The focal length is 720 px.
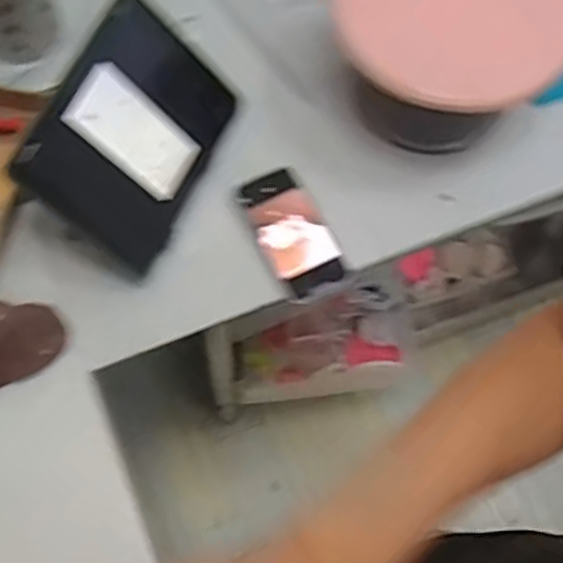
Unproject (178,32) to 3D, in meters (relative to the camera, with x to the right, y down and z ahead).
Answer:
(-0.112, -0.256, 0.804)

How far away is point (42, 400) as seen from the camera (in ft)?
2.33

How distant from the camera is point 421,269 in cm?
141.0

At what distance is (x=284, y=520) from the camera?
4.600 feet

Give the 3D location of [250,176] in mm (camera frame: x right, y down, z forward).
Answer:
(-36, -109, 817)

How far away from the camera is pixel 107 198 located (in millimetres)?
732

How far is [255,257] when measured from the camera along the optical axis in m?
0.78

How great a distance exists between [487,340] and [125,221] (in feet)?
3.10

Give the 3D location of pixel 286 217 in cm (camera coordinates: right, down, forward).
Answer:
(0.3, -6.3, 79.1)

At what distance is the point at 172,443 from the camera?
55.28 inches

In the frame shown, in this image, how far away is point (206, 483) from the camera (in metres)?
1.40

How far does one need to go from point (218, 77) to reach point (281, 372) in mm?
588

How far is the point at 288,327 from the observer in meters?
1.24

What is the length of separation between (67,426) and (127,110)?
325 millimetres

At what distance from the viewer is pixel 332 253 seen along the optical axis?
2.558ft
